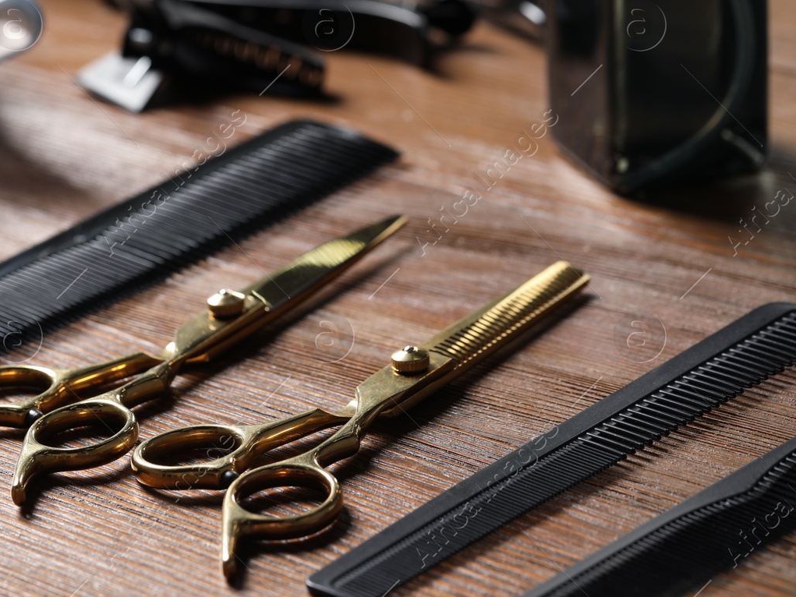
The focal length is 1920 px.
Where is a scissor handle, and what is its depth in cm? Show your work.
Pixel: (224, 449)
Opposite edges: (134, 469), (346, 419)
Span in pixels = √((346 - 134)² + (469 - 419)²) = 218 px
Actual span ≈ 4.2 cm
Distance from the camera = focal length × actual span / span in pixels = 1920 × 4.2 / 218 = 37.0 cm
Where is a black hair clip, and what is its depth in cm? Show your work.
Pixel: (249, 37)
Opposite edges: (80, 71), (469, 22)
Span in pixels = √((469 - 80)² + (71 - 22)²) = 392 px
Actual span ≈ 10.7 cm
Distance from the camera = focal length × actual span / span in pixels = 1920 × 10.7 / 392 = 52.4 cm
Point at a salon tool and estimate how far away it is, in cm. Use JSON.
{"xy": [99, 262], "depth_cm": 43.9}
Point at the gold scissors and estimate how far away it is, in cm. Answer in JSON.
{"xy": [141, 365], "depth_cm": 39.6}
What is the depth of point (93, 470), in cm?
37.6
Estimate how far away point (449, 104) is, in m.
0.510
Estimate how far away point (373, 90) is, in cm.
52.1
